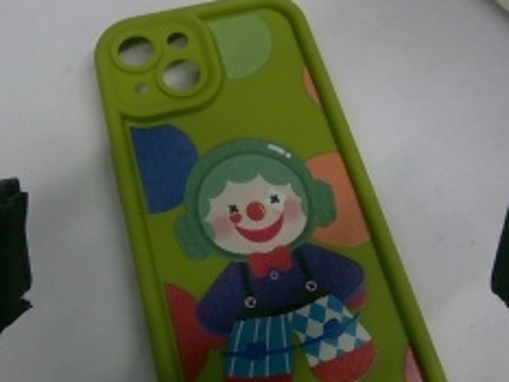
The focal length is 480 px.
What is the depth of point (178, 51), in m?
0.16
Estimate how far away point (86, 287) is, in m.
0.15
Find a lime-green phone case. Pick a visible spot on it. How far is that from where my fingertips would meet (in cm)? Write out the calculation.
Where the fingertips would meet: at (256, 213), depth: about 11.4 cm
Lime-green phone case: at (298, 361), depth: about 13.0 cm
Ahead = object depth - fingertip depth = 13.0 - 11.4 = 1.6 cm
Right of the fingertips: about 1.3 cm
Down from the fingertips: about 4.2 cm
Distance = sqrt(ahead^2 + right^2 + down^2) = sqrt(1.6^2 + 1.3^2 + 4.2^2) = 4.7 cm
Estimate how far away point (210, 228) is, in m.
0.14
